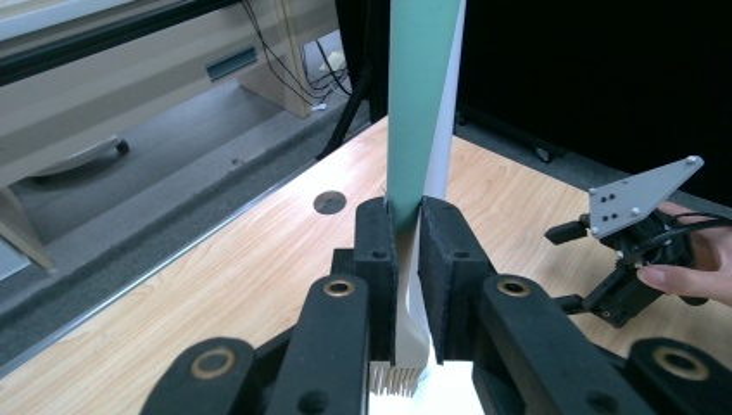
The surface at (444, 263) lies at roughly 7.7 centimeters from the camera.
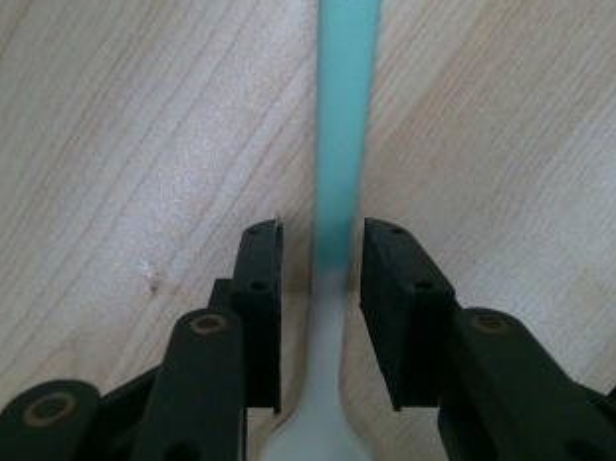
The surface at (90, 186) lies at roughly 11.4 centimeters from the camera.
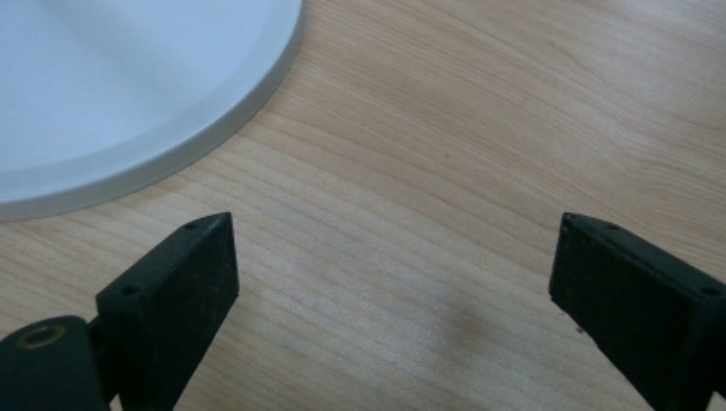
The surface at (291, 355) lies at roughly 11.1 centimeters from the camera.
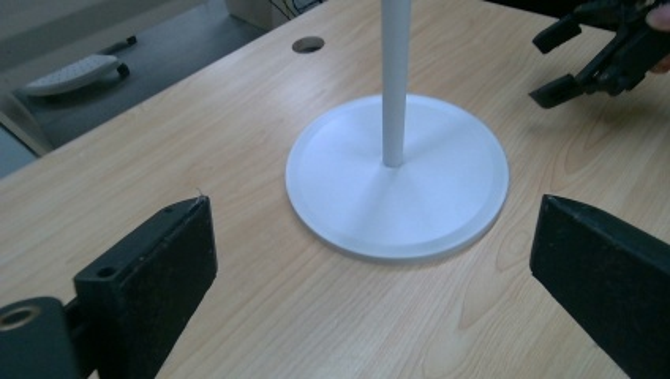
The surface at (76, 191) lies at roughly 37.0 centimeters from the camera.
